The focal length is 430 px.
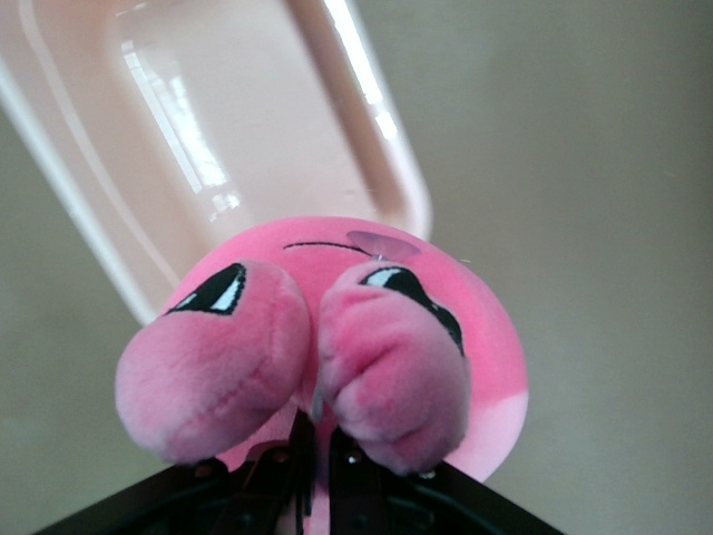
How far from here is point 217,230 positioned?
444 millimetres

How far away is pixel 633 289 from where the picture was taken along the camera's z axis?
1.530 ft

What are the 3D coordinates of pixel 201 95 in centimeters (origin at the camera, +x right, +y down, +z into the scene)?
(-15.2, -16.7, 41.1)

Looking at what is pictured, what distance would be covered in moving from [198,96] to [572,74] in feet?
1.173

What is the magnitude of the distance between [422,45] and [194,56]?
21.5 centimetres

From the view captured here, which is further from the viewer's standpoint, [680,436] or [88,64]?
[680,436]

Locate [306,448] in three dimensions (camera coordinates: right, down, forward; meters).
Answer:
(-0.015, 0.053, 0.126)

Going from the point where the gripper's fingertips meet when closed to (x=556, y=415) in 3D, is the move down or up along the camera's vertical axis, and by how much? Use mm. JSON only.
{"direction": "down", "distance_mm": 114}

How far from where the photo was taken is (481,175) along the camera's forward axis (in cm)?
43.4

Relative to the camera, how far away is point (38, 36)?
1.255 ft

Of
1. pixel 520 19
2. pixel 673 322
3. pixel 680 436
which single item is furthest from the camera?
pixel 680 436

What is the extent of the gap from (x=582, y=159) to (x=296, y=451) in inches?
16.63

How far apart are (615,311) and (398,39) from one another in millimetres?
367

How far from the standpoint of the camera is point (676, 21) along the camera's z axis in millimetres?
395

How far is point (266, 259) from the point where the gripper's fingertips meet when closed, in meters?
0.069

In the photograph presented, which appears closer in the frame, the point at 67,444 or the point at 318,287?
the point at 318,287

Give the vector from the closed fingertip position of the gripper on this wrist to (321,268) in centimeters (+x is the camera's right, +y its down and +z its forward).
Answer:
(-0.4, -6.0, 0.1)

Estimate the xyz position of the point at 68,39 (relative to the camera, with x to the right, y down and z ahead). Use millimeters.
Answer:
(-267, -211, 392)

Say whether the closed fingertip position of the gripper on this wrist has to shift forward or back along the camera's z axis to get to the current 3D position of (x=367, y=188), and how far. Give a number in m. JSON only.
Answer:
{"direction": "forward", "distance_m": 0.266}

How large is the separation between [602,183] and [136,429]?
0.466 meters

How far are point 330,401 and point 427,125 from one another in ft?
1.176

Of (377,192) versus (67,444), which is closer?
(377,192)

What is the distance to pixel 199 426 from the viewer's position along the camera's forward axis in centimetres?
10.1

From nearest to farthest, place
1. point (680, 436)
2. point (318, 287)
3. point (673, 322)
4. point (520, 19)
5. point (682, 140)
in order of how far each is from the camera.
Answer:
point (318, 287) < point (520, 19) < point (682, 140) < point (673, 322) < point (680, 436)

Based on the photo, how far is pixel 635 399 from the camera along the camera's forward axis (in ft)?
1.653

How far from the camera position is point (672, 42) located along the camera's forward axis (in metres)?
0.399

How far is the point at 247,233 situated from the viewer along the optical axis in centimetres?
18.6
